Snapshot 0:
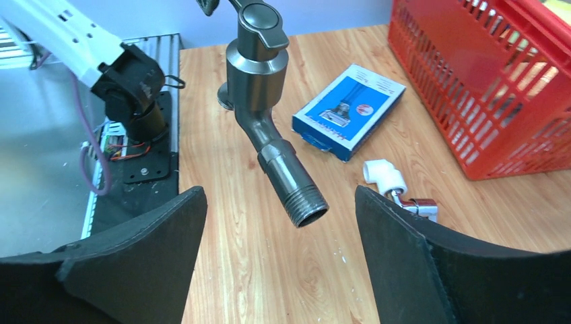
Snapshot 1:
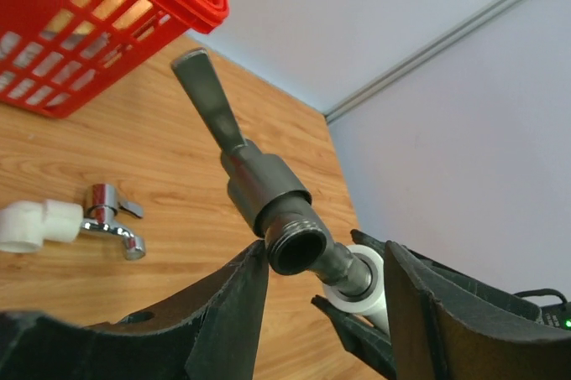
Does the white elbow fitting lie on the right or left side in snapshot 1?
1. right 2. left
2
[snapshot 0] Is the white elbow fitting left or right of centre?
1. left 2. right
2
